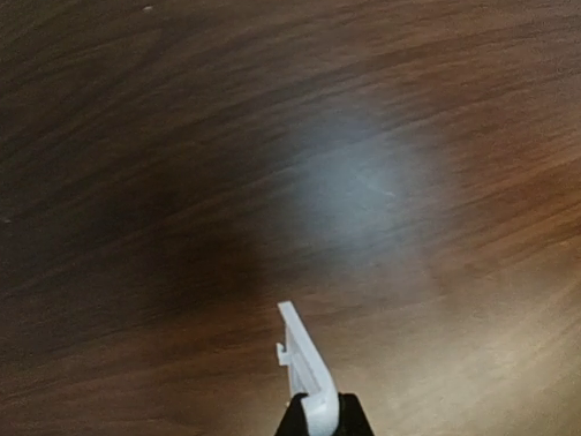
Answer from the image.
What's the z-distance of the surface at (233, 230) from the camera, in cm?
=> 17.7 cm
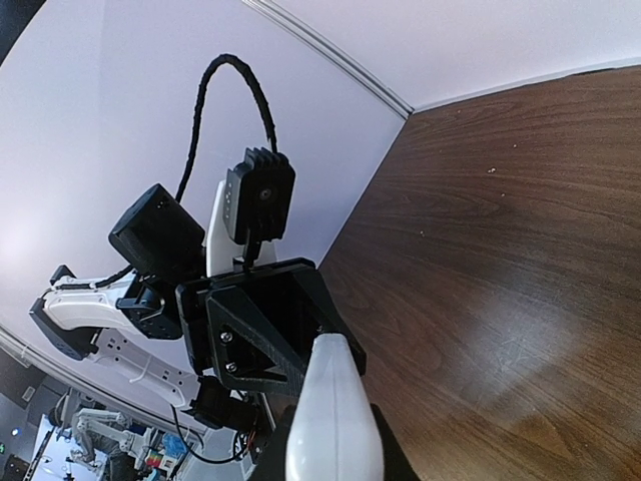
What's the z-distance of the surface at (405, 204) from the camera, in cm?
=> 57.7 cm
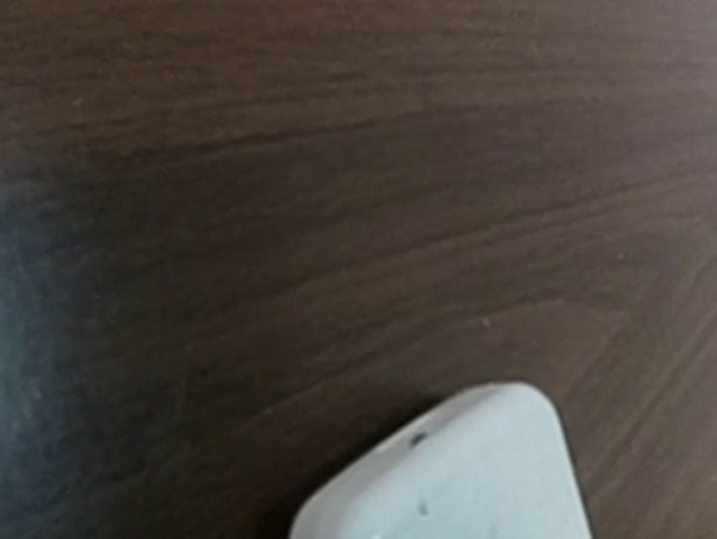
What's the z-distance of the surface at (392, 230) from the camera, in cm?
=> 13.1 cm
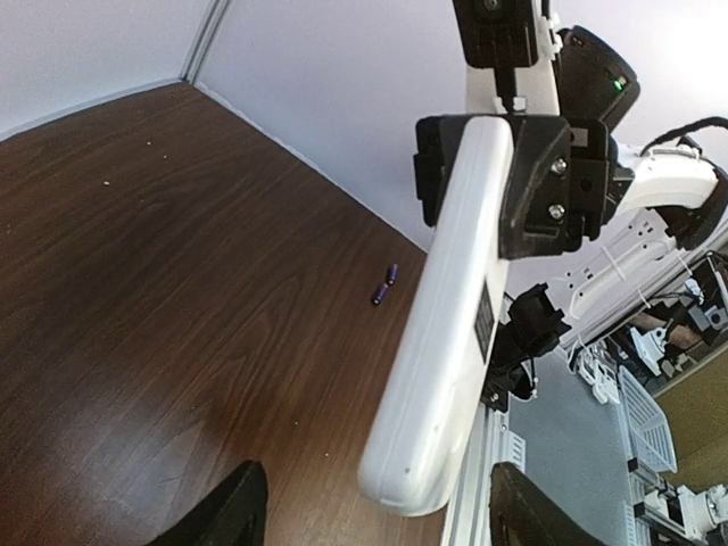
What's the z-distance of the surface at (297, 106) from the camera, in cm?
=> 65.8 cm
